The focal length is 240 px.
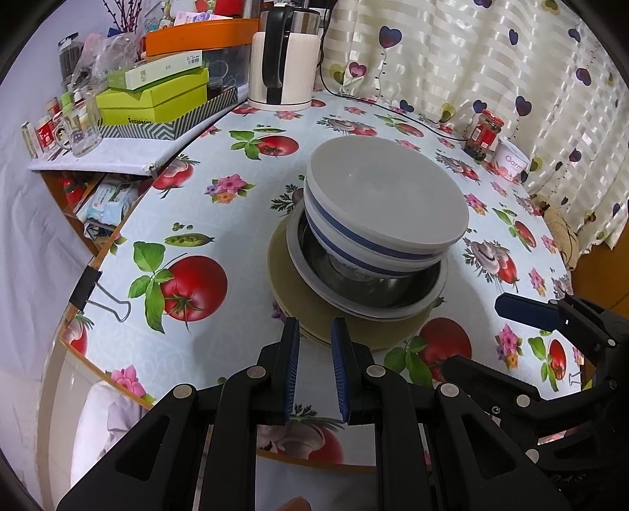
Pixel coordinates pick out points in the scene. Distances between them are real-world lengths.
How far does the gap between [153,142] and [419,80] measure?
2.112 feet

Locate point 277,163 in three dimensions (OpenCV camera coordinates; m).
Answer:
(-0.049, -0.140, 0.314)

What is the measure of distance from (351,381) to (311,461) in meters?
0.121

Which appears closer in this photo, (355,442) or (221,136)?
(355,442)

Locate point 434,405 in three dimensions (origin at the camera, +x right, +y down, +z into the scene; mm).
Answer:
(41, 48, 64)

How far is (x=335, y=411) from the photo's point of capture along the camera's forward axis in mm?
160

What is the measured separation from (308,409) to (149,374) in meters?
0.133

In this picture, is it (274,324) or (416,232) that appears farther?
(274,324)

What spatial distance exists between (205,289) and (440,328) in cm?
22.7

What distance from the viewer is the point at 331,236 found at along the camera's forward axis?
0.132 metres

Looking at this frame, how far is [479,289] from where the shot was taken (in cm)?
24.4

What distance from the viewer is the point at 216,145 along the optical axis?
0.328 meters

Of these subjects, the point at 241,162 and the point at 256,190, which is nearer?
the point at 256,190

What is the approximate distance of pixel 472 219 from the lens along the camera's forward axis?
0.319 metres

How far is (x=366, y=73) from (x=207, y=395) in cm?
73.7

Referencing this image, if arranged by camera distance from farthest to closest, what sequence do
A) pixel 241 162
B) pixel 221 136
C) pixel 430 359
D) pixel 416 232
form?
pixel 221 136 → pixel 241 162 → pixel 430 359 → pixel 416 232

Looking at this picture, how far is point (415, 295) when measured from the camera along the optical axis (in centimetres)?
16.8

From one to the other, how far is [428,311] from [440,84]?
0.647 m

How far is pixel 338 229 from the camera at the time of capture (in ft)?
0.410

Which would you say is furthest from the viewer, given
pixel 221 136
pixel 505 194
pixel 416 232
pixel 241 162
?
pixel 505 194

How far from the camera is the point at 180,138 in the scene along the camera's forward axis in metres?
0.343

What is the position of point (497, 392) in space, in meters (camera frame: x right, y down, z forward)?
(0.083, 0.057, 0.073)

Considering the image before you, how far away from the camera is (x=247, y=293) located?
0.207 meters
